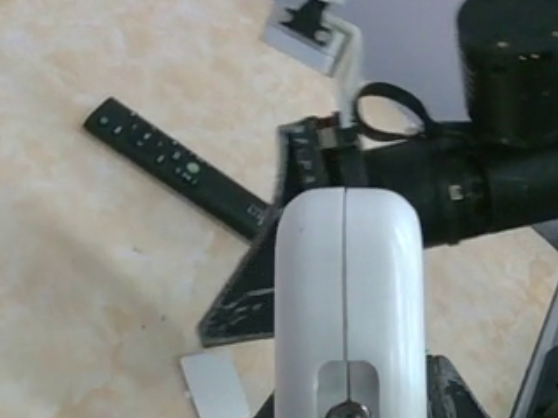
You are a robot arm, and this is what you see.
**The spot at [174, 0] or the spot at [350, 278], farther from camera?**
spot at [174, 0]

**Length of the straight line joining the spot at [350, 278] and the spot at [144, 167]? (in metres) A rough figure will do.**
0.50

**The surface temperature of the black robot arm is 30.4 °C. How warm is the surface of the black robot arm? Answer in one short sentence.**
The surface of the black robot arm is at 30.4 °C.

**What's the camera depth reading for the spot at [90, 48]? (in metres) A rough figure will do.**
0.63

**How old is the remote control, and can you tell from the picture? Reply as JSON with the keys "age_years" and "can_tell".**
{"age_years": null, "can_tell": false}

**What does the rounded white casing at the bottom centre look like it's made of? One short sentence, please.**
It looks like it's made of smooth, glossy plastic.

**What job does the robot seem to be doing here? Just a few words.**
Possibly reaching for the remote

